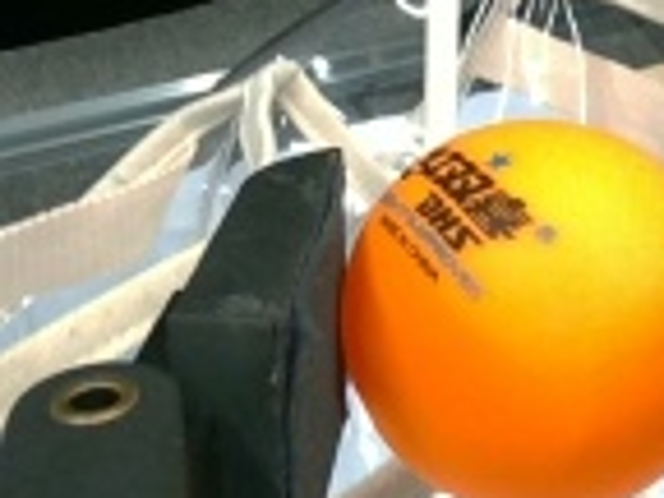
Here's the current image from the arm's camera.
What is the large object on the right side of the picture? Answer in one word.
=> Ball
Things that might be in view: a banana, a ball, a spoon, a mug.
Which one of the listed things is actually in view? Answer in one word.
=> Ball
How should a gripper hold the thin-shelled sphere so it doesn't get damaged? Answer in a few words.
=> Gently, without squeezing hard
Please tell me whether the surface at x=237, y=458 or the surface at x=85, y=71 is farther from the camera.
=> The more distant is the surface at x=85, y=71.
